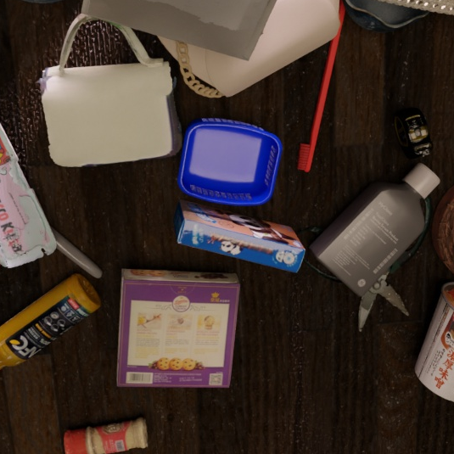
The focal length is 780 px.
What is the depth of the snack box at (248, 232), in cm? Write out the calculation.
Edge pixels: (175, 220), (305, 253)
Physical size ~ 16.2 cm
Size in the image = sqrt((305 - 175)**2 + (253 - 220)**2) = 134 px
Depth = focal length * physical size / size in the image = 780 * 16.2 / 134 = 94.3 cm
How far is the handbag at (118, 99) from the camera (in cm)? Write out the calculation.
Edge pixels: (83, 13), (83, 167)
Physical size ~ 17.1 cm
Size in the image = 167 - 13 = 154 px
Depth = focal length * physical size / size in the image = 780 * 17.1 / 154 = 86.6 cm
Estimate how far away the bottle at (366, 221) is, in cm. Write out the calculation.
Edge pixels: (331, 273), (433, 172)
Physical size ~ 17.9 cm
Size in the image = sqrt((433 - 331)**2 + (273 - 172)**2) = 144 px
Depth = focal length * physical size / size in the image = 780 * 17.9 / 144 = 97.0 cm
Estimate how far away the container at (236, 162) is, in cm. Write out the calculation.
Edge pixels: (179, 162), (279, 162)
Physical size ~ 11.9 cm
Size in the image = 279 - 179 = 100 px
Depth = focal length * physical size / size in the image = 780 * 11.9 / 100 = 92.8 cm
